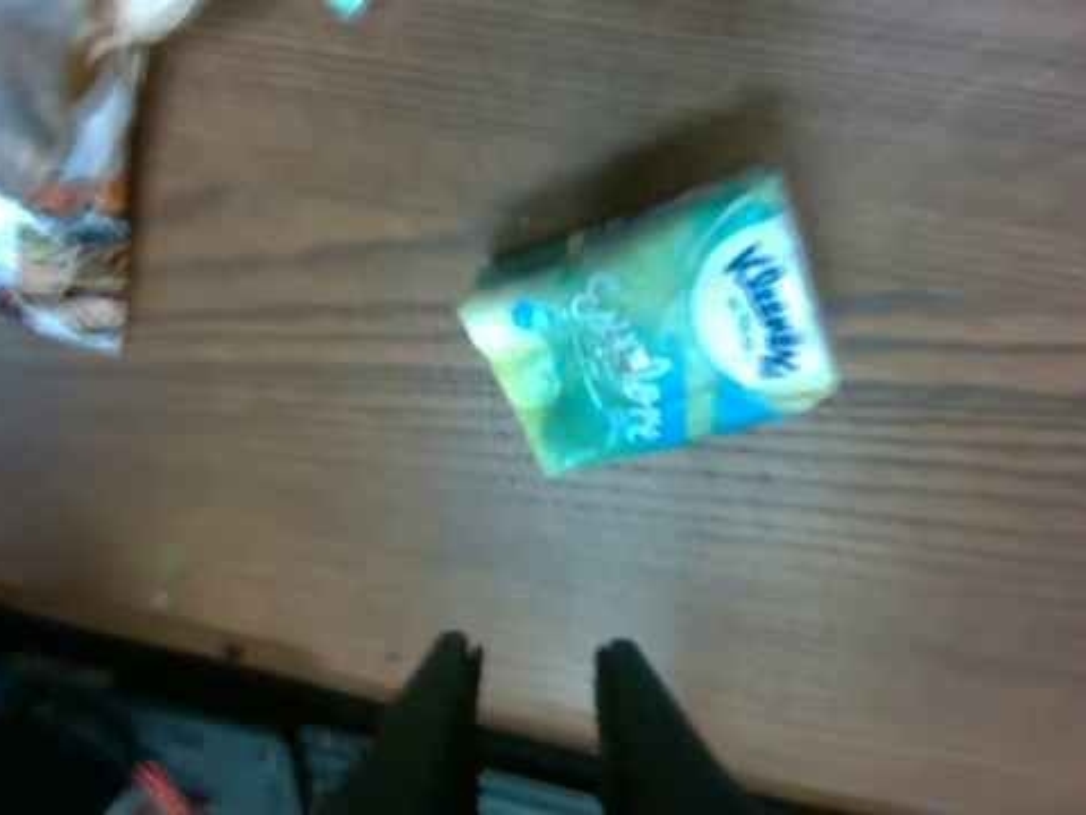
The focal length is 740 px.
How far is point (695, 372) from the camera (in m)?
0.16
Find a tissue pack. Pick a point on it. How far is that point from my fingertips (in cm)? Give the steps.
Where the fingertips would meet: pixel (557, 673), depth: about 9.5 cm
Tissue pack: pixel (650, 352), depth: about 15.9 cm
Ahead = object depth - fingertip depth = 15.9 - 9.5 = 6.4 cm
Right of the fingertips: about 2.0 cm
Down from the fingertips: about -4.6 cm
Total distance = sqrt(ahead^2 + right^2 + down^2) = sqrt(6.4^2 + 2.0^2 + (-4.6)^2) = 8.1 cm
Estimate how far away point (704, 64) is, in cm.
15.4
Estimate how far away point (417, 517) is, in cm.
23.8
